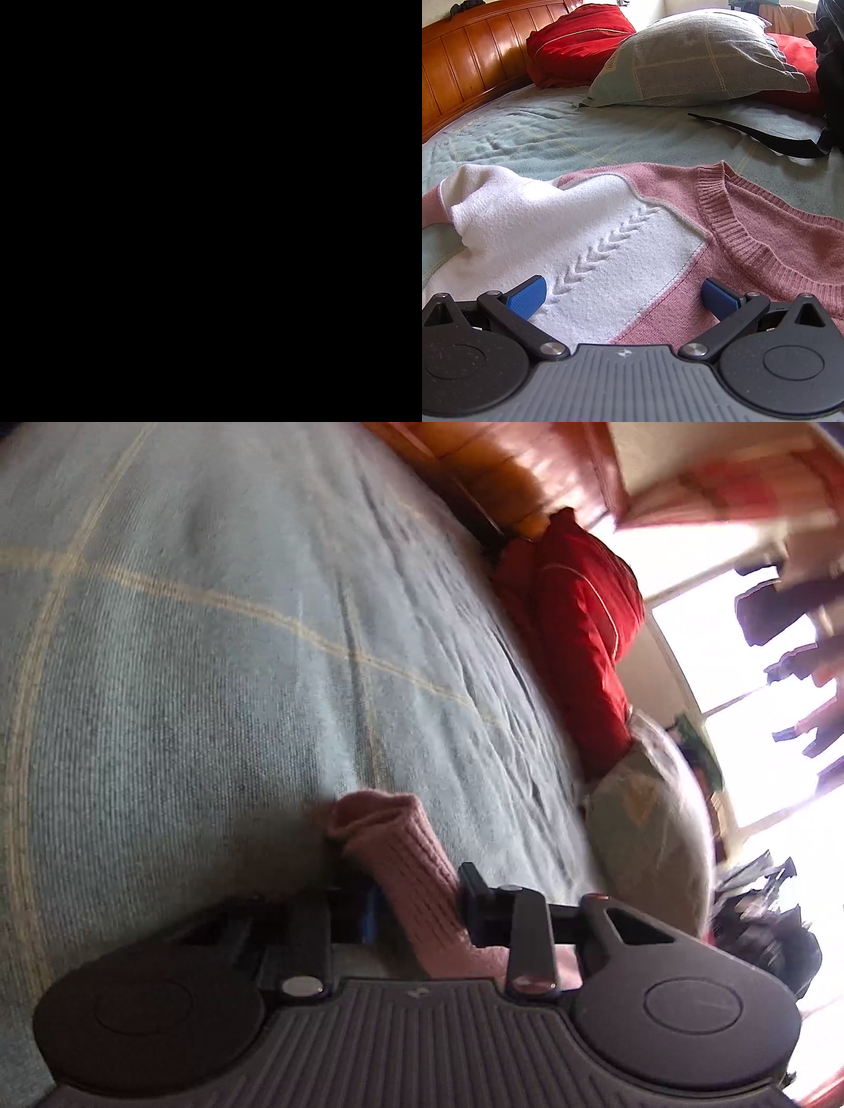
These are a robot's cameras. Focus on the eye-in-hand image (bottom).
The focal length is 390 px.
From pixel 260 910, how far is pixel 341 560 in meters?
0.194

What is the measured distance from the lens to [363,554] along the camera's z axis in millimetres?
230

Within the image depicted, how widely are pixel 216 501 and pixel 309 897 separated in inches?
6.76

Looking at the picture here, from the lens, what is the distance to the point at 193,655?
0.101 meters

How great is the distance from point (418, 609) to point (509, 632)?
41.7 cm

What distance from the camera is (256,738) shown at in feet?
0.372

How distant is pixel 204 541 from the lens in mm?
116

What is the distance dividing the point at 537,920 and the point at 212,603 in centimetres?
13.8

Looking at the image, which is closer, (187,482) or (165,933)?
(165,933)

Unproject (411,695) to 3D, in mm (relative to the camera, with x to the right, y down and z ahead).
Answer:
(-3, -44, 206)

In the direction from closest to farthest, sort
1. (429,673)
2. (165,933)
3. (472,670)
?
(165,933) → (429,673) → (472,670)

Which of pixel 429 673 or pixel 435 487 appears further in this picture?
pixel 435 487

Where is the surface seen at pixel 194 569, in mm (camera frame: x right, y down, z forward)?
(-80, -74, 109)

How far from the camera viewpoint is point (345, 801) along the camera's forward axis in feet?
0.402

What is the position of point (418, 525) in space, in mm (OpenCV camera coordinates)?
(0, -325, 432)

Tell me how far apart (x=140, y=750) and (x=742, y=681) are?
2765 mm

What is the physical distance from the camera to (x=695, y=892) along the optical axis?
52.6 centimetres

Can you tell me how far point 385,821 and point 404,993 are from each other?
59mm

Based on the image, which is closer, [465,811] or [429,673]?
[465,811]

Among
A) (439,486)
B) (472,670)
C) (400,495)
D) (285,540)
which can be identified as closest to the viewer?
(285,540)

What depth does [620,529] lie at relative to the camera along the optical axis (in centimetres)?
112.2

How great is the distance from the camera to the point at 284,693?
130 mm

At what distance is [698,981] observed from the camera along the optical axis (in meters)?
0.052
